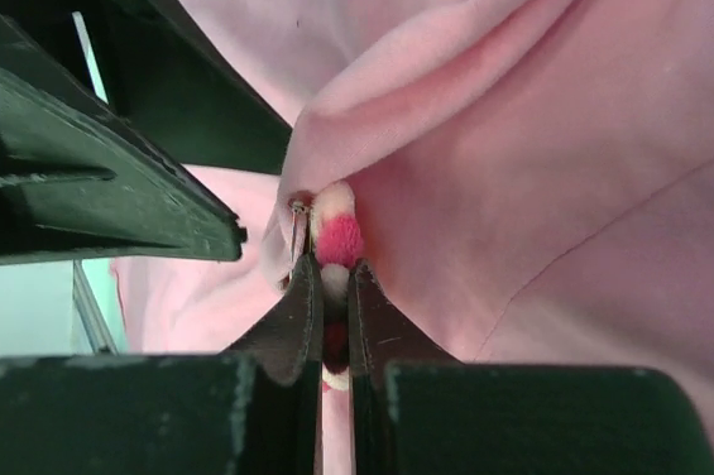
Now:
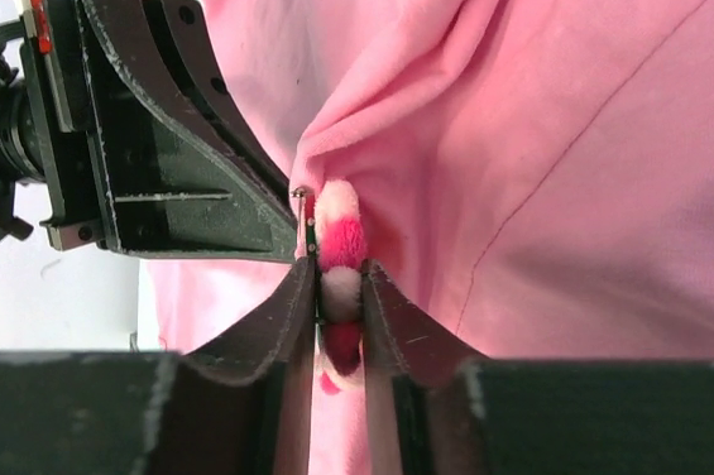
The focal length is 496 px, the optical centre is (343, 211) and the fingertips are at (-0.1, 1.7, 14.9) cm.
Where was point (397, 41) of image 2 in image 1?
[461, 27]
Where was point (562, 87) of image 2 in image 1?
[662, 132]
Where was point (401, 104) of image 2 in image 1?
[437, 102]
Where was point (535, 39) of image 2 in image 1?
[627, 66]
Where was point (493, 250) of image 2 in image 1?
[536, 286]
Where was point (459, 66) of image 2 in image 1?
[505, 66]
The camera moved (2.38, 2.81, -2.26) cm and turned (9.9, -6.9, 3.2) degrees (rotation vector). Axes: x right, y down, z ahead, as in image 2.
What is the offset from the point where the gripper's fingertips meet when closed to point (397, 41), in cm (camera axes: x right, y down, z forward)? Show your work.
In image 1: (461, 27)
Lens distortion: small
Corrected for the turn = (461, 27) rotated by (-9.9, 6.9, -3.2) degrees = (511, 107)
Shift in x = 511 - 397 = 114 px
Pixels from centre = 511 - 343 = 168 px
Depth = (focal length · move right - pixels from centre · move ahead) / shift = (496 · 2.38 - 168 · (-2.26)) / 114 = (1180.48 - (-379.68)) / 114 = 1560.16 / 114 = 13.7 cm
Right of the camera = (x - centre x) · depth / focal length = (397 - 343) · 13.7 / 496 = 1.5 cm
Down from the camera = (y - centre y) · depth / focal length = (41 - 211) · 13.7 / 496 = -4.7 cm
From the fingertips = (right, down, depth) - fingertips = (1.5, -4.7, 13.7) - (-0.1, 1.7, 14.9) = (1.6, -6.4, -1.2) cm
Is that point where the fingertips would close? no
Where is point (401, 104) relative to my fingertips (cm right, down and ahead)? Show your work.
In image 1: (437, 102)
Lens distortion: small
Corrected for the turn = (437, 102) rotated by (-9.9, 6.9, -3.2) degrees = (494, 181)
Shift in x = 494 - 401 = 93 px
Pixels from centre = 494 - 343 = 151 px
Depth = (focal length · move right - pixels from centre · move ahead) / shift = (496 · 2.38 - 151 · (-2.26)) / 93 = (1180.48 - (-341.26)) / 93 = 1521.74 / 93 = 16.4 cm
Right of the camera = (x - centre x) · depth / focal length = (401 - 343) · 16.4 / 496 = 1.9 cm
Down from the camera = (y - centre y) · depth / focal length = (104 - 211) · 16.4 / 496 = -3.5 cm
From the fingertips = (right, down, depth) - fingertips = (1.9, -3.5, 16.4) - (-0.1, 1.7, 14.9) = (2.0, -5.2, 1.5) cm
Is that point where the fingertips would close? no
